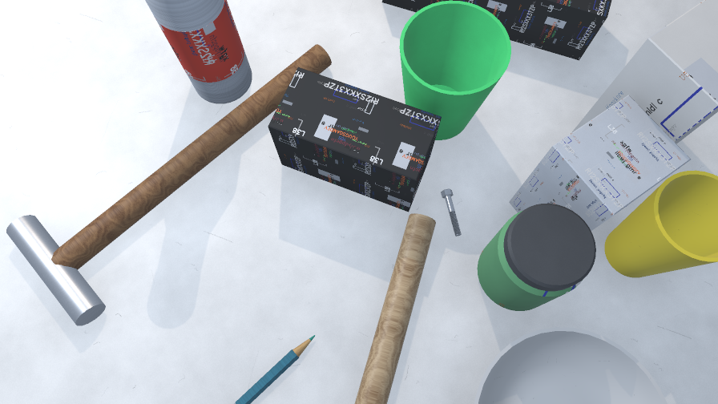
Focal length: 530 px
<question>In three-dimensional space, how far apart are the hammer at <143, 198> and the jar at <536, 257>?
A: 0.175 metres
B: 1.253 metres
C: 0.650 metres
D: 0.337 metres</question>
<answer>D</answer>
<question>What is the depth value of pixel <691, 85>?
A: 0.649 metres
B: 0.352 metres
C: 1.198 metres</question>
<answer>B</answer>
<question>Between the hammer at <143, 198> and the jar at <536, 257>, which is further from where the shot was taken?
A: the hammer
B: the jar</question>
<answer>A</answer>
